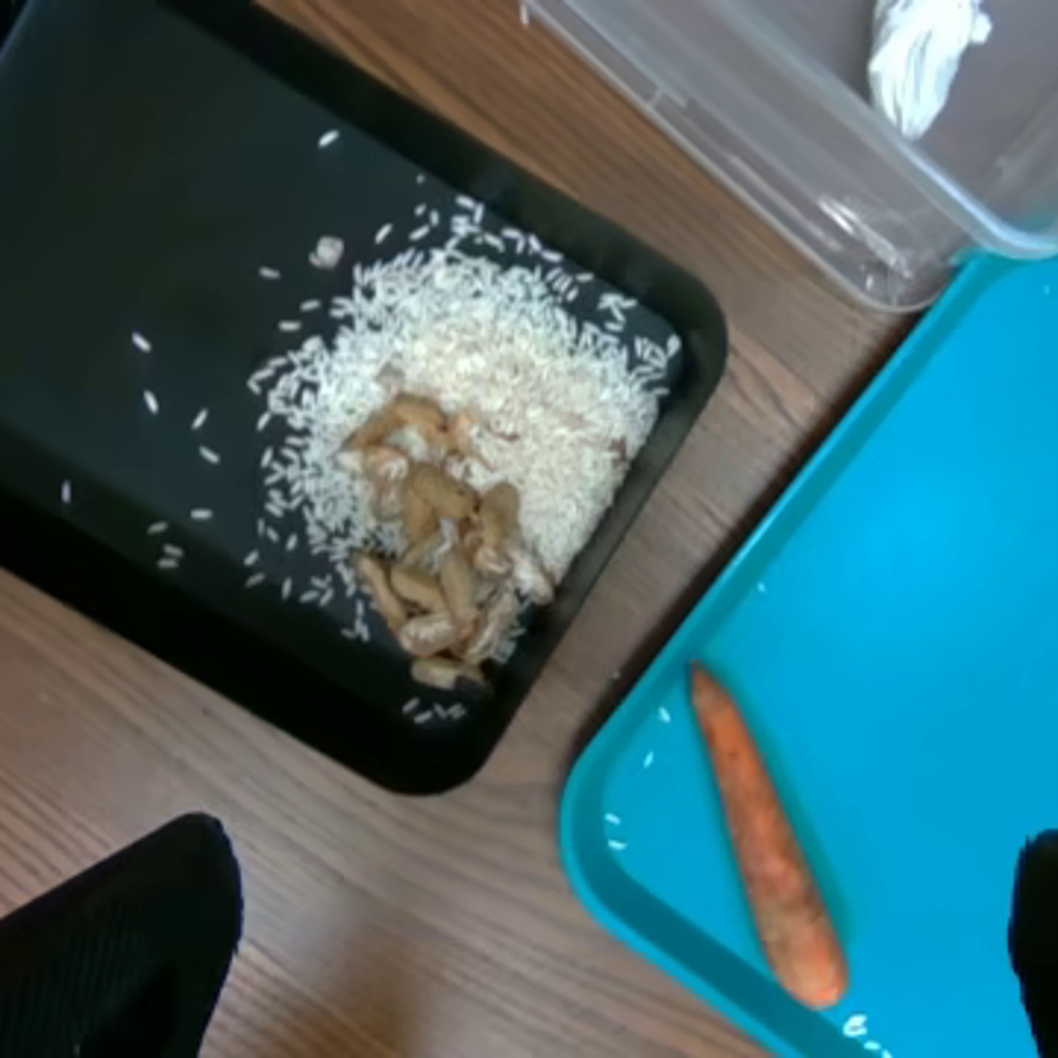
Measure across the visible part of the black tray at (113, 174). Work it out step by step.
Real size ≈ 19.9 cm
Opposite edges: (61, 598), (363, 73)
Size in pixels = sqrt((363 - 61)^2 + (598 - 73)^2) = 606 px
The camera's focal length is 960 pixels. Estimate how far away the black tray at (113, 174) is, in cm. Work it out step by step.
Depth = focal length * real size / size in pixels = 960 * 19.9 / 606 = 31.5 cm
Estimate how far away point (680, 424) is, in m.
0.318
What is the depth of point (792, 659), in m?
0.340
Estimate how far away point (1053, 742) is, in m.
0.346
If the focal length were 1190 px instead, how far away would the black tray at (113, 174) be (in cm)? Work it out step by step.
Depth = focal length * real size / size in pixels = 1190 * 19.9 / 606 = 39.1 cm
